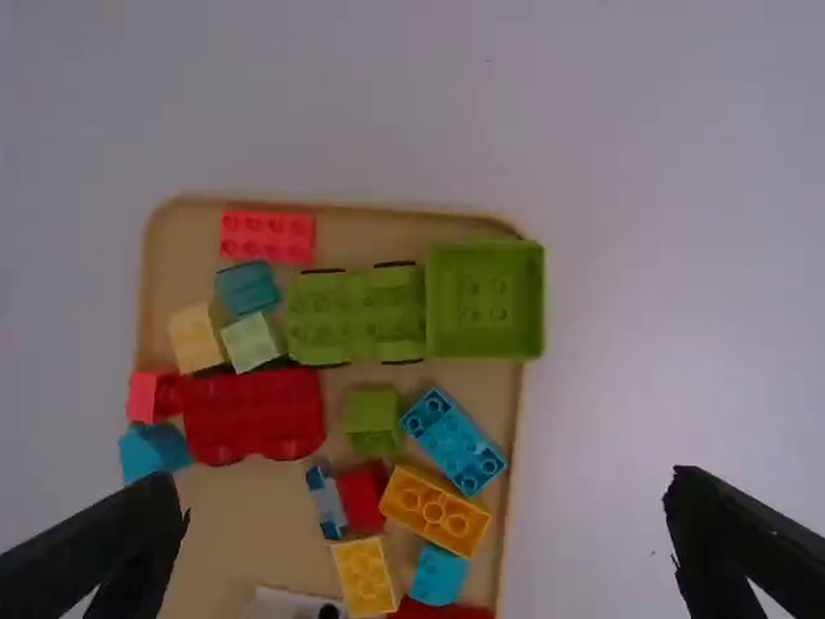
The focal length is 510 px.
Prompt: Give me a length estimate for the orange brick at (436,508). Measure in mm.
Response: 65

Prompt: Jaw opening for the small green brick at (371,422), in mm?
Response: 35

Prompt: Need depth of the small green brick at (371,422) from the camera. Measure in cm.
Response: 30.3

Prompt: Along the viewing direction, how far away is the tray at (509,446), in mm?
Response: 318

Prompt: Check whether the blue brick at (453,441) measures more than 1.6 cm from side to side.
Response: yes

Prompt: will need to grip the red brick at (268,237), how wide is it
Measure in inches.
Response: 1.3

